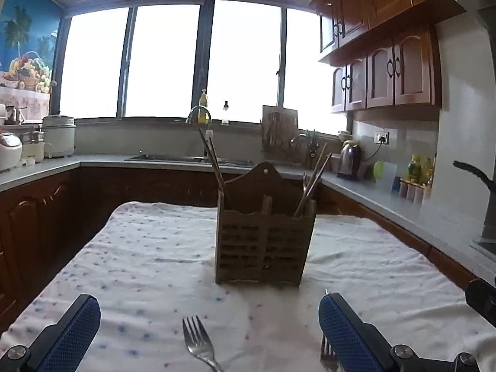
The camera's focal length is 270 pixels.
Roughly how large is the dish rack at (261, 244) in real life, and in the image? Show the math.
Actual size ≈ 19.4 cm
Edge pixels: (263, 282), (268, 163)
Apparent size = √((268 - 263)² + (282 - 163)²) = 119 px
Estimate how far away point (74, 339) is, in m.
0.08
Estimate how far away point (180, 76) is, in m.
1.96
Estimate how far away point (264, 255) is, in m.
0.40
